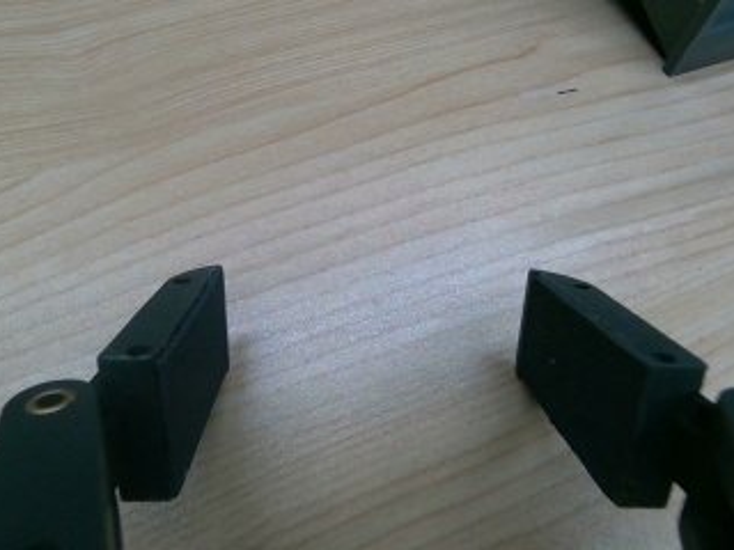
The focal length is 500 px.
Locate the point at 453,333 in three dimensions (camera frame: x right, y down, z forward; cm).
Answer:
(1.9, 1.3, 11.5)

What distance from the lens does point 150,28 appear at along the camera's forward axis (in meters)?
0.16

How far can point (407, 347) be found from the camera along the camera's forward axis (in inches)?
4.44

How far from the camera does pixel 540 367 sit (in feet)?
0.29

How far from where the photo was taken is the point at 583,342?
0.08 meters

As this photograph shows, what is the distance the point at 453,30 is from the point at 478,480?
0.459 feet

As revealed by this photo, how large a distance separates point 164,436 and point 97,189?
0.09m

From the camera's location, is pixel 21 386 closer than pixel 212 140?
Yes

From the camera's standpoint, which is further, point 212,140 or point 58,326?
point 212,140

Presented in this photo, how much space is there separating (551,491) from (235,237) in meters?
0.09

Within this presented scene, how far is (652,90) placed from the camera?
159mm

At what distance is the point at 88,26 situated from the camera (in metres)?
0.16

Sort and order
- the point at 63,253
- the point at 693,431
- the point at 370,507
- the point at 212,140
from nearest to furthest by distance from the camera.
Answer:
the point at 693,431 → the point at 370,507 → the point at 63,253 → the point at 212,140

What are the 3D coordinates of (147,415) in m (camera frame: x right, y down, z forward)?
(-0.029, 0.019, 0.064)

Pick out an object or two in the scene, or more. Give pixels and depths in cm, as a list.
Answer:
- basket (721, 28): 15.4 cm

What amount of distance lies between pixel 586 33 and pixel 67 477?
19.0 cm

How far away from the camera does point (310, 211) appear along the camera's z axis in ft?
0.42

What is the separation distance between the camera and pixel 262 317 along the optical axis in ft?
0.37
